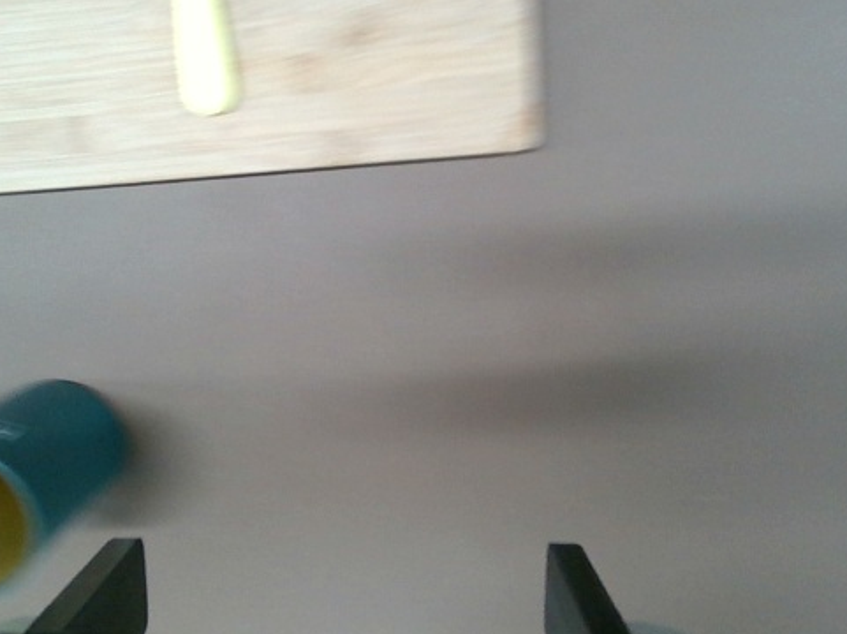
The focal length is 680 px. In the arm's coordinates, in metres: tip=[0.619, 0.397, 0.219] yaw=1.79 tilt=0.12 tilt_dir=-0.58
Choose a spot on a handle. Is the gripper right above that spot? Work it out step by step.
Handle: at (205, 41)
Where the gripper would land: (408, 338)
Error right in the picture ≈ -0.100 m
Error up in the picture ≈ 0.157 m
Picture right, in the arm's axes = (cos(yaw), sin(yaw)) = (cos(1.79), sin(1.79)) = (-0.217, 0.976)
Picture up, in the arm's axes = (-sin(yaw), cos(yaw)) = (-0.976, -0.217)
Move = error right × picture right + error up × picture up = -0.100 × (-0.217, 0.976) + 0.157 × (-0.976, -0.217) = (-0.132, -0.132) m
New position = tip + move = (0.619, 0.397) + (-0.132, -0.132) = (0.487, 0.265) m
Distance to move = √((-0.132)² + (-0.132)²) = 0.187 m
Lined up (within 0.02 m)? 0.187 ≥ 0.02, so no
